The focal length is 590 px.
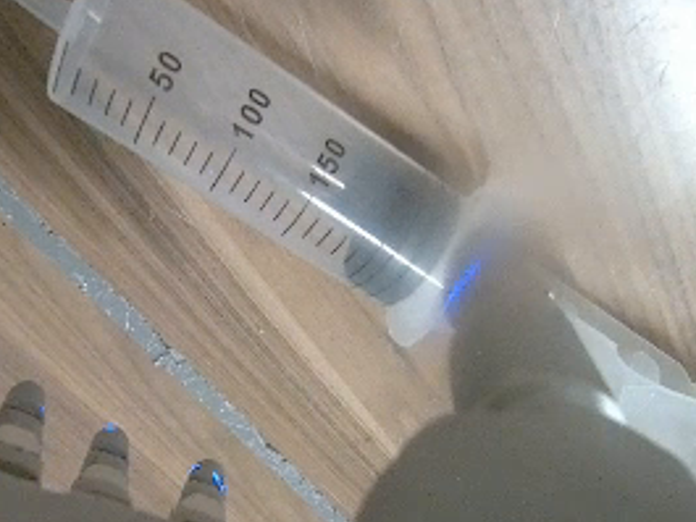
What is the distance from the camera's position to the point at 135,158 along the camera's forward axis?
0.831 ft

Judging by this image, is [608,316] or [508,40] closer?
[508,40]

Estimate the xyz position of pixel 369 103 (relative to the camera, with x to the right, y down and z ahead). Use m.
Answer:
(0.004, -0.053, 0.238)

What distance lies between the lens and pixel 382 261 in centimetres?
22.1

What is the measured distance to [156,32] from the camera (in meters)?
0.183

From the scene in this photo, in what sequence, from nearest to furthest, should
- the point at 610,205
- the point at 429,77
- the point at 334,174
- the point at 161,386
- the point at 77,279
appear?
1. the point at 334,174
2. the point at 429,77
3. the point at 610,205
4. the point at 77,279
5. the point at 161,386

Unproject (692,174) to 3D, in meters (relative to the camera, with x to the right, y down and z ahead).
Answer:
(0.116, -0.025, 0.254)

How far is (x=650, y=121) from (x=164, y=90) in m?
0.166

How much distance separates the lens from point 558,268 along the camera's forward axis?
0.282 metres

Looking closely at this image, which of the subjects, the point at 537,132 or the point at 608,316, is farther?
the point at 608,316

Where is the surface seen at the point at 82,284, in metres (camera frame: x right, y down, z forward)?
(-0.146, 0.011, 0.301)

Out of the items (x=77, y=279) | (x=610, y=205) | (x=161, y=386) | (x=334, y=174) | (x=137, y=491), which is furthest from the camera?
(x=137, y=491)

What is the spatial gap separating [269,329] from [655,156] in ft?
0.565

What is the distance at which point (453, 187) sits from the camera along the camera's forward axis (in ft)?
0.850

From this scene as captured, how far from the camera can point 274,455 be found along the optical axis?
390 mm

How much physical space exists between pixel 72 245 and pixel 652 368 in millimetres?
267

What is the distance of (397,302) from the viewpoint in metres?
0.235

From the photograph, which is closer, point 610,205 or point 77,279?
point 610,205

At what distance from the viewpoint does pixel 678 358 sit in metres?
0.310

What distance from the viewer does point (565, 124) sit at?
9.56 inches

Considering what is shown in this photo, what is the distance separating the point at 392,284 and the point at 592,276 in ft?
0.330

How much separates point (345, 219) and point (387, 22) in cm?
6.2

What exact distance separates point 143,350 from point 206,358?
3.9cm
